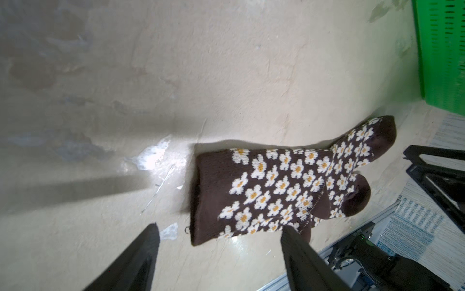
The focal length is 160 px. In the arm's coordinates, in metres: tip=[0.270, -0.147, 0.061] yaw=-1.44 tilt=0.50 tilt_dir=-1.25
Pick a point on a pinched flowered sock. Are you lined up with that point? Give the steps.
Pinched flowered sock: at (260, 190)
Spot straight below the gripper: (202, 194)
Error right in the image ≈ 0.057 m
Error up in the image ≈ -0.017 m, after correcting for the viewing angle (in raw pixels, the point is above the landing spot)
Image right, in the arm's axes = (cos(yaw), sin(yaw)) = (cos(-1.44), sin(-1.44)) = (0.130, -0.991)
Image up, in the arm's axes = (-sin(yaw), cos(yaw)) = (0.991, 0.130)
Move = error right × image right + error up × image up = 0.057 × (0.130, -0.991) + (-0.017) × (0.991, 0.130) = (-0.009, -0.059) m
Goal = tip + move = (0.270, -0.147) + (-0.009, -0.059) = (0.261, -0.206) m
Length of the move = √((-0.009)² + (-0.059)²) = 0.060 m
Lined up (within 0.02 m)? 0.060 ≥ 0.02, so no
